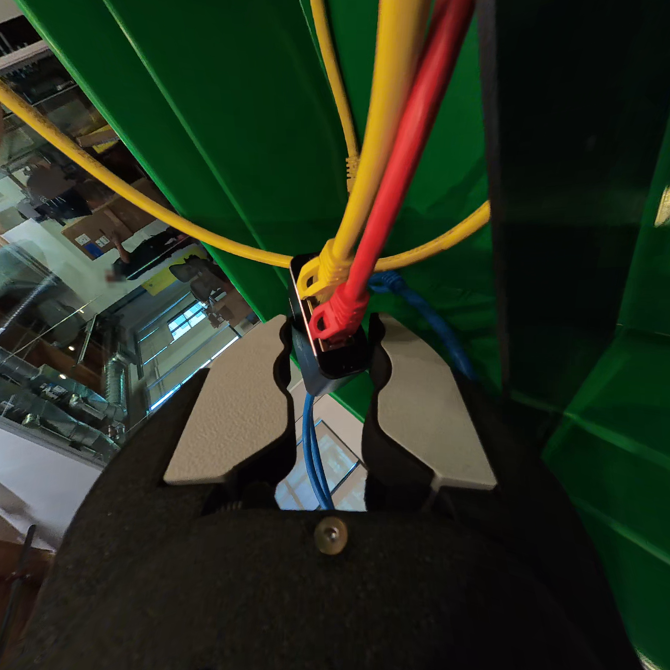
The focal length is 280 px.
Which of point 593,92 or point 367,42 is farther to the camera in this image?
point 367,42

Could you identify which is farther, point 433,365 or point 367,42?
point 367,42

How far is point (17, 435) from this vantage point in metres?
2.036

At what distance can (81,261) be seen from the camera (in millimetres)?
4985

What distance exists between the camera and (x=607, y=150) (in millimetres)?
58

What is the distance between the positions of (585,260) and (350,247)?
5.8cm

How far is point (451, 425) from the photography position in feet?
0.245

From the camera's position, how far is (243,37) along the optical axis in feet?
0.415

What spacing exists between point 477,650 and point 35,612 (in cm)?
6.5

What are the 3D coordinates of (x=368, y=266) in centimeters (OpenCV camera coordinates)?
(0.8, -1.7, 7.2)

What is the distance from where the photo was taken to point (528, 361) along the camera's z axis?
7.1 centimetres

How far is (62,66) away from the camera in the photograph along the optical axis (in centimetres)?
324.5

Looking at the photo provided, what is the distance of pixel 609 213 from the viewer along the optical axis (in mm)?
70

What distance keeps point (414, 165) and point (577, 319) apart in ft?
0.223

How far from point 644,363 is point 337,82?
17.8cm

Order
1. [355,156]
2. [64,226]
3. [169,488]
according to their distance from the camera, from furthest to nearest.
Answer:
[64,226] → [355,156] → [169,488]

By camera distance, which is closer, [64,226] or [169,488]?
[169,488]

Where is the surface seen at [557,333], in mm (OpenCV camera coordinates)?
(60, 0, 76)

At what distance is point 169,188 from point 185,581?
0.148 meters

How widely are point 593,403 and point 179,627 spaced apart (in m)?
0.137

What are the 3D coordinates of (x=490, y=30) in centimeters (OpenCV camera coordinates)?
(1.7, -3.4, 3.2)

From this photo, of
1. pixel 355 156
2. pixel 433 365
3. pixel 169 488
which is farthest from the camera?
pixel 355 156

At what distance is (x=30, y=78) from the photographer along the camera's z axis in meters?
3.030
